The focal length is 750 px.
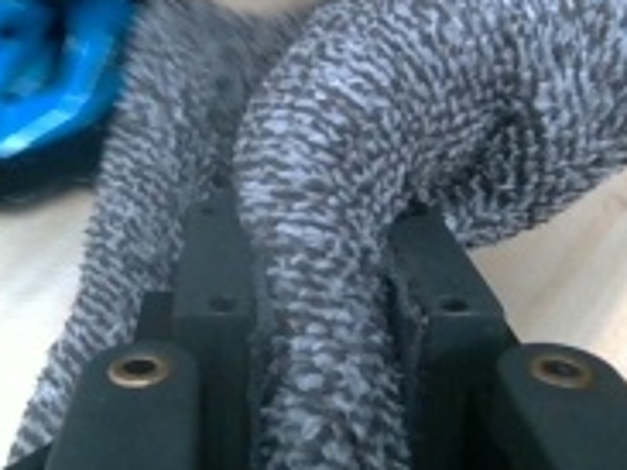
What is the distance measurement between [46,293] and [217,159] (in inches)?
1.58

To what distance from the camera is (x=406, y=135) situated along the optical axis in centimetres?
9.5

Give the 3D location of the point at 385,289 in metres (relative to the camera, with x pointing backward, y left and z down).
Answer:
(-0.089, -0.008, 0.006)

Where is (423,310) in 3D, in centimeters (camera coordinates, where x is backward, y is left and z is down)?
(-7.8, -1.1, 0.8)

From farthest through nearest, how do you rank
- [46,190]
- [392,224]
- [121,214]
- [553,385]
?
[46,190], [121,214], [392,224], [553,385]

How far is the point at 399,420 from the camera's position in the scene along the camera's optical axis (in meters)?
0.082

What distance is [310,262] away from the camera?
8.5 centimetres

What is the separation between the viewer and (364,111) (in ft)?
0.305

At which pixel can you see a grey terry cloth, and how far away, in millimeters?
[467, 104], 98 millimeters

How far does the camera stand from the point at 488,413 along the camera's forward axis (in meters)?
0.076

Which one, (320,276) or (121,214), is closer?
(320,276)

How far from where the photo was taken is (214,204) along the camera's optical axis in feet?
0.310

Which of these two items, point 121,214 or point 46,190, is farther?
point 46,190

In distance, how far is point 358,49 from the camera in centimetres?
9.5

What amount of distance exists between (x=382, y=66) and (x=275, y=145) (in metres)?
0.017

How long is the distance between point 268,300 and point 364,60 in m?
0.033

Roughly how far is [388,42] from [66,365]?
0.060 metres

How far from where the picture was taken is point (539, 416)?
0.068m
